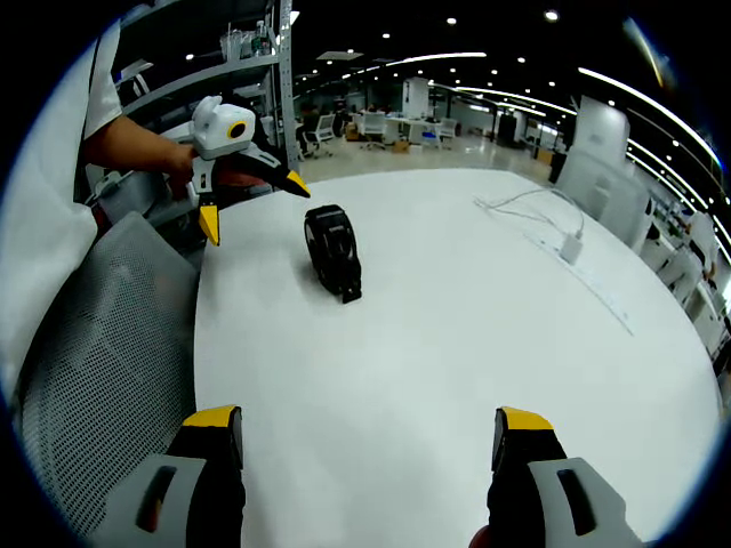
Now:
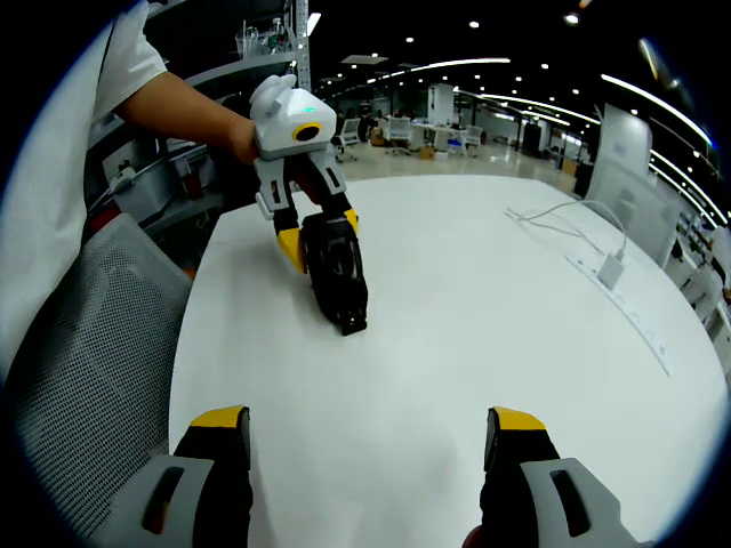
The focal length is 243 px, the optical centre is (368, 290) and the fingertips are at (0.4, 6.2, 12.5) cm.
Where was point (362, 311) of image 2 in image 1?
[357, 282]
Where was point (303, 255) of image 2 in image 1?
[305, 241]
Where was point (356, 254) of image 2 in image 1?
[352, 238]
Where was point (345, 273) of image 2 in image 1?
[344, 253]
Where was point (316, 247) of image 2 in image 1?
[320, 233]
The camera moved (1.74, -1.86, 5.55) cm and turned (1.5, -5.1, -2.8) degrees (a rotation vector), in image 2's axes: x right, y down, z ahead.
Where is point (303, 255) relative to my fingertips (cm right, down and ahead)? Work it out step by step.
Match in image 1: (305, 241)
Lens distortion: small
Without the rotation = (305, 241) rotated by (-1.5, 5.1, 2.8) degrees = (330, 246)
Disparity in x = 330 - 303 = 27 px
Pixels from centre = 330 - 368 = -38 px
Depth = (focal length * move right - pixels from centre * move ahead) / disparity = (243 * 1.74 - (-38) * 5.55) / 27 = (422.82 - (-210.9)) / 27 = 633.72 / 27 = 23.5 cm
Right of the camera ≈ -6.6 cm
Down from the camera ≈ -3.5 cm
From the fingertips = (right, down, depth) - fingertips = (-6.6, -3.5, 23.5) - (0.4, 6.2, 12.5) = (-7.0, -9.7, 11.0) cm
Between the fingers? no
